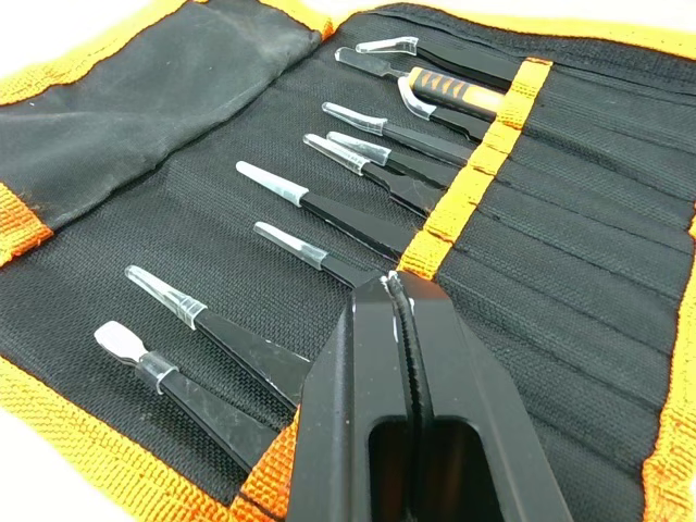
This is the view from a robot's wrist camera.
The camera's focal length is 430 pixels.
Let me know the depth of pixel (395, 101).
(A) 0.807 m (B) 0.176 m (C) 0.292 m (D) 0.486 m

(B)

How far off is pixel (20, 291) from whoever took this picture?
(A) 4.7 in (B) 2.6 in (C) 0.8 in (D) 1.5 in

(A)

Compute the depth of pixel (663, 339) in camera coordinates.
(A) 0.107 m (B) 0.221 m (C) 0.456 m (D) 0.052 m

(A)

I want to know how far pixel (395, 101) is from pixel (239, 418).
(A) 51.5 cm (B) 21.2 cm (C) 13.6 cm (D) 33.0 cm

(C)

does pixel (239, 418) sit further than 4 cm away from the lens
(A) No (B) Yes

(B)

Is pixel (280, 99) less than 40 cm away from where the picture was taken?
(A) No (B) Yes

(B)

